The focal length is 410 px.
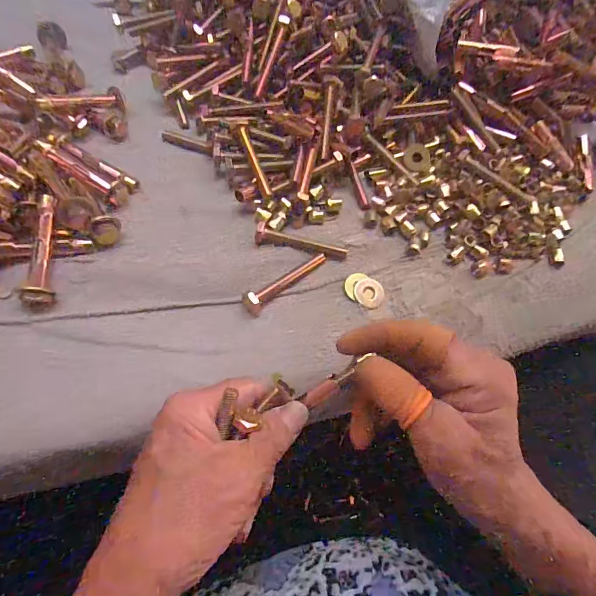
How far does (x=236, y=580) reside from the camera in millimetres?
276

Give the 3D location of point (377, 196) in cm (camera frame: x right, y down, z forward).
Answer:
(6.0, -7.6, 30.6)

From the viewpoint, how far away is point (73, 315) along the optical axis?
0.234 meters

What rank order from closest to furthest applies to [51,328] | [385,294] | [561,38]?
1. [51,328]
2. [385,294]
3. [561,38]

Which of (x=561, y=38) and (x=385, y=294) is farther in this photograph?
(x=561, y=38)

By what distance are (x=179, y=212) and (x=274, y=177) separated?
0.072 meters

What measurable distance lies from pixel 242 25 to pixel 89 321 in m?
0.252

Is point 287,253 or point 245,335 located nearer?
point 245,335

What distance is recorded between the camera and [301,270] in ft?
0.891

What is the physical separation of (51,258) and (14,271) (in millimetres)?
21

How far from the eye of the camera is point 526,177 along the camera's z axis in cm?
31.2

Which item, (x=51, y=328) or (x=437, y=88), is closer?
(x=51, y=328)

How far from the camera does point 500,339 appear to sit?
0.276m

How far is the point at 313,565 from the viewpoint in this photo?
0.904 feet

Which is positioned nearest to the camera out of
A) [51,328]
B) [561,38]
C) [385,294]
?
[51,328]

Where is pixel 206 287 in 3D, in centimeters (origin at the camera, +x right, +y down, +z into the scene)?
(-5.7, -0.7, 25.5)

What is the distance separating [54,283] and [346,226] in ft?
0.625

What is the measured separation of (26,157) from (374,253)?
0.242m

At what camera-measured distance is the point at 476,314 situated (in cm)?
28.0

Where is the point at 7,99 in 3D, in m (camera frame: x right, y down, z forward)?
(-0.204, -0.139, 0.286)

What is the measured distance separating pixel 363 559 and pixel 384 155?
0.287 metres

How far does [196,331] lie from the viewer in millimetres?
241

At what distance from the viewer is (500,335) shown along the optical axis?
277 millimetres
